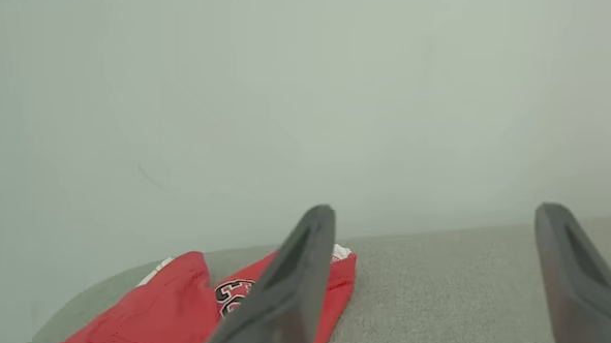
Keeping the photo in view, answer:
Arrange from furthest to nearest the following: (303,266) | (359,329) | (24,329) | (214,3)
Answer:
1. (24,329)
2. (214,3)
3. (359,329)
4. (303,266)

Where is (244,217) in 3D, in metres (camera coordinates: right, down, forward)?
(-0.067, 0.053, 0.606)

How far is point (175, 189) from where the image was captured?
0.606 m

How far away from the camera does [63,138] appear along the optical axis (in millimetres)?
603

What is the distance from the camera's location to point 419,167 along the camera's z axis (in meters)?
0.550

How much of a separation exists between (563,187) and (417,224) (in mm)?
176

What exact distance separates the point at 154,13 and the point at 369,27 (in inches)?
8.21

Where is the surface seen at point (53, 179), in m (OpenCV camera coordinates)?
(-0.270, 0.009, 0.624)

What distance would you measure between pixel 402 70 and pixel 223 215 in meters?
0.262

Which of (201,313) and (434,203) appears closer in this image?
(201,313)

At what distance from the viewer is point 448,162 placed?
0.541 m

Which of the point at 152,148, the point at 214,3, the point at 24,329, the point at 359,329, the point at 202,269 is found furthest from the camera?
the point at 24,329

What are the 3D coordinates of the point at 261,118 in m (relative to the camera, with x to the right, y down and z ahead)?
(-0.045, -0.056, 0.558)

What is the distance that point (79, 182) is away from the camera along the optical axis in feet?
2.034

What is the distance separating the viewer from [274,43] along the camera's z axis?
52.5cm

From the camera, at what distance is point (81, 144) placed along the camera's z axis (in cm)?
60.1

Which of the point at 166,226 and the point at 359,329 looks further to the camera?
the point at 166,226

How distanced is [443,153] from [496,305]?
25.3 cm

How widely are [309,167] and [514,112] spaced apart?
0.232 m

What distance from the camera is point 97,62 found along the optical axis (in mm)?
563

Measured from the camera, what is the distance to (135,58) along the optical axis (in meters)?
0.555

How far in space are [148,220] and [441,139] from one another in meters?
0.344

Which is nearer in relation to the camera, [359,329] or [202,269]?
[359,329]
